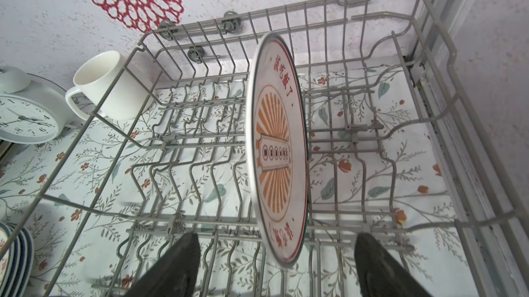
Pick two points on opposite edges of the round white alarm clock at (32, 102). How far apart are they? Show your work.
True span ≈ 12.4 cm
Edges: (32, 74), (32, 143)
Span in pixels = 143 − 74 = 69 px
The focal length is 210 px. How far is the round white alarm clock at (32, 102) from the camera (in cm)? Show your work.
Depth = focal length × true span / span in pixels = 210 × 12.4 / 69 = 37.7 cm
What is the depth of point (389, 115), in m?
0.29
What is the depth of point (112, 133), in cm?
38.7
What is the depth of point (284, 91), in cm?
20.7
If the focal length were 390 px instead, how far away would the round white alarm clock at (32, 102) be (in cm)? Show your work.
Depth = focal length × true span / span in pixels = 390 × 12.4 / 69 = 70.1 cm
